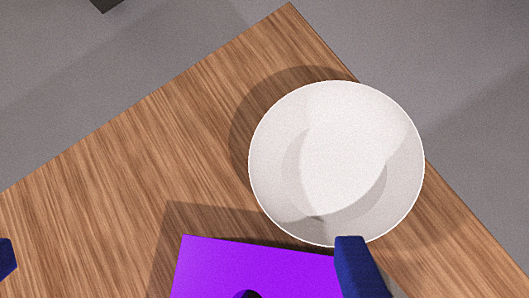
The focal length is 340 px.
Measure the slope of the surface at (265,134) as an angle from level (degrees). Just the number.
69
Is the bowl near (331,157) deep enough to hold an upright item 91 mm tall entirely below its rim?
nope
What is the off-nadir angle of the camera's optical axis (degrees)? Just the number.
21
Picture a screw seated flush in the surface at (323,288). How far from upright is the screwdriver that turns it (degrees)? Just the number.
0
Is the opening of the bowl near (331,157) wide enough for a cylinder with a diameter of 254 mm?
nope
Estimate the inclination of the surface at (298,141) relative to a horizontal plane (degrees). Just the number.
1
